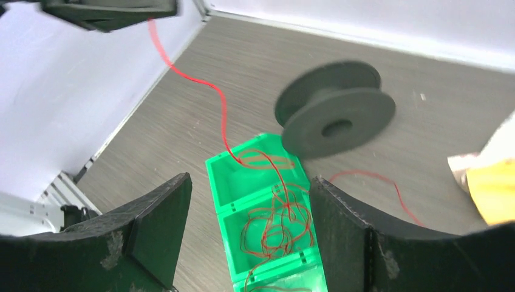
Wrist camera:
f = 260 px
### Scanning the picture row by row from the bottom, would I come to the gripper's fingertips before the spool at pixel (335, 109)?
Yes.

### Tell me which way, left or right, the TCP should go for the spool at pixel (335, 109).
Right.

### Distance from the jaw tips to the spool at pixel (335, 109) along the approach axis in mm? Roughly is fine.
Approx. 228 millimetres.

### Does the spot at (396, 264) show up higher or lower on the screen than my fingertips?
Lower.

